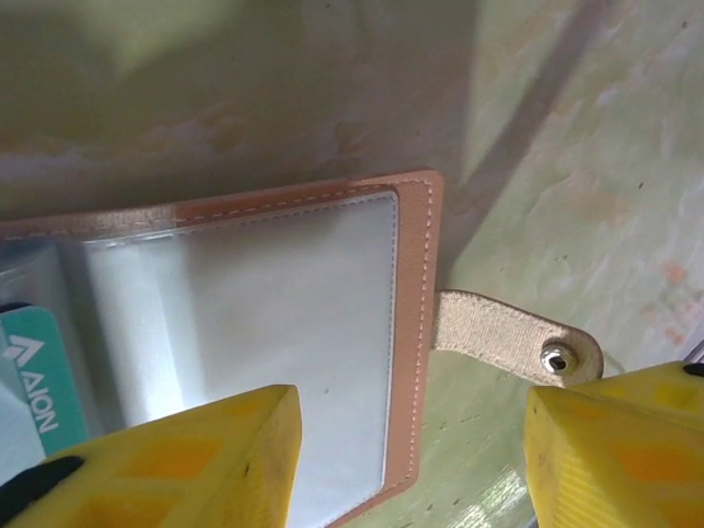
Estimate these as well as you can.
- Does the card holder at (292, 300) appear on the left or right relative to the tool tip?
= left
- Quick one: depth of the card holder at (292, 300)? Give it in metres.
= 0.103
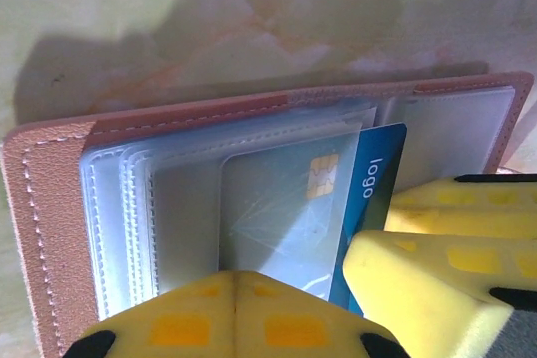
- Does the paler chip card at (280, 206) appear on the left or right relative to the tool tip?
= right
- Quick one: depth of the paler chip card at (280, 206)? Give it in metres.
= 0.093
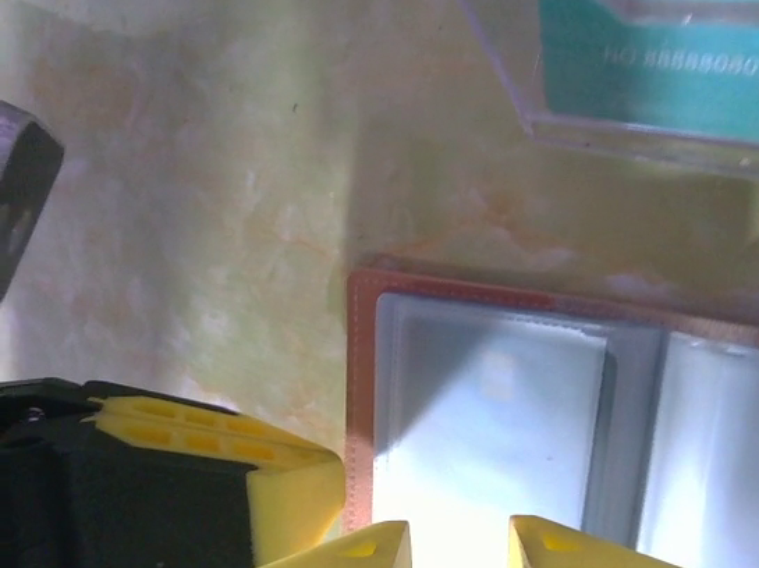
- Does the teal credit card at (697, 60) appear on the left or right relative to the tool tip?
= right
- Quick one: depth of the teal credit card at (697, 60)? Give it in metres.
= 0.088
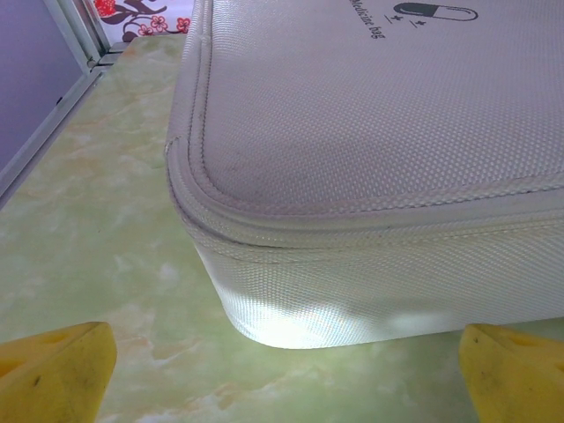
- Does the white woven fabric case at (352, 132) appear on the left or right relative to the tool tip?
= right
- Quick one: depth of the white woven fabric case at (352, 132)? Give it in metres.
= 0.114
